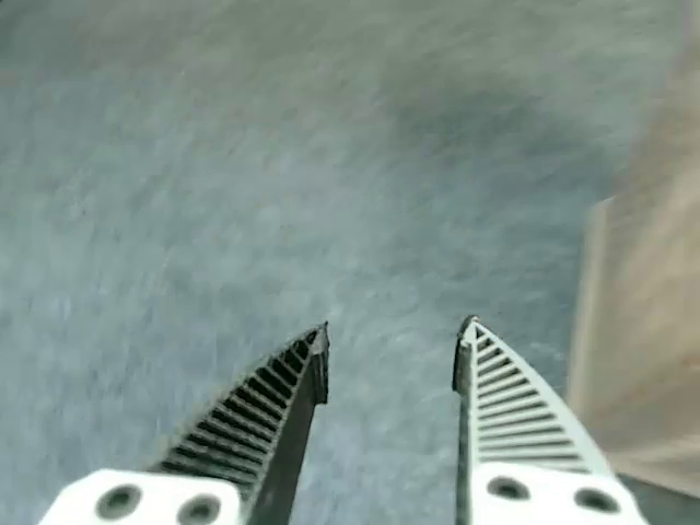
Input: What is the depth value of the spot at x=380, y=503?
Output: 224 millimetres
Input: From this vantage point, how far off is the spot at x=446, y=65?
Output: 344 millimetres
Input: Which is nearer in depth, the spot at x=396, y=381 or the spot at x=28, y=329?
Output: The spot at x=396, y=381
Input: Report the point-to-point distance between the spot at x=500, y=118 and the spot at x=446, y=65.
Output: 60 millimetres
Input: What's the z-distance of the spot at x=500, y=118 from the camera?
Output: 316 millimetres
